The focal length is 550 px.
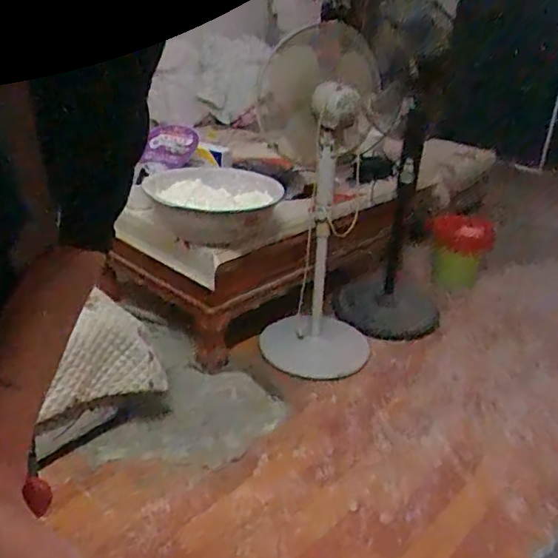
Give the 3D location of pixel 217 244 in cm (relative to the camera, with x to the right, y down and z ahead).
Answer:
(-17.5, -9.7, 156.6)

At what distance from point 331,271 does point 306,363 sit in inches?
15.54

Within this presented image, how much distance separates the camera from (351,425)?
1639mm

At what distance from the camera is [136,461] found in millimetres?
1476

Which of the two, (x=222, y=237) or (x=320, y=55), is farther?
(x=320, y=55)

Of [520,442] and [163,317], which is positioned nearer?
[520,442]

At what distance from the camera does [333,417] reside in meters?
1.68

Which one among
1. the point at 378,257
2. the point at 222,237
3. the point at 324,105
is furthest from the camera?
the point at 378,257

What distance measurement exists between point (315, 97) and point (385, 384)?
96.1cm

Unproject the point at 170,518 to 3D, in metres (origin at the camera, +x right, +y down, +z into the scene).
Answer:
(-0.262, 0.579, 1.340)

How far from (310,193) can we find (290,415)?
2.451 ft

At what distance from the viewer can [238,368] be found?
6.143 feet

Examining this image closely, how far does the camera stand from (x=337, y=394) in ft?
5.80

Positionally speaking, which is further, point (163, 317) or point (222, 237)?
point (163, 317)

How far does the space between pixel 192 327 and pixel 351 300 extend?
0.60 meters

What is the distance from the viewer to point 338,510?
133.4cm

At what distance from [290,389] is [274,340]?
0.20 metres

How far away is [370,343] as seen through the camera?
193.5 cm

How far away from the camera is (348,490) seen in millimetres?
1372

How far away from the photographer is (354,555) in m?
1.20

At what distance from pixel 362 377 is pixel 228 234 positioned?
659 mm

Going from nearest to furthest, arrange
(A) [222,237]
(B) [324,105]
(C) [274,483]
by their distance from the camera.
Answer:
(C) [274,483]
(A) [222,237]
(B) [324,105]

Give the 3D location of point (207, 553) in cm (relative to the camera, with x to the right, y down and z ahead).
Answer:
(-16.5, 63.3, 127.7)
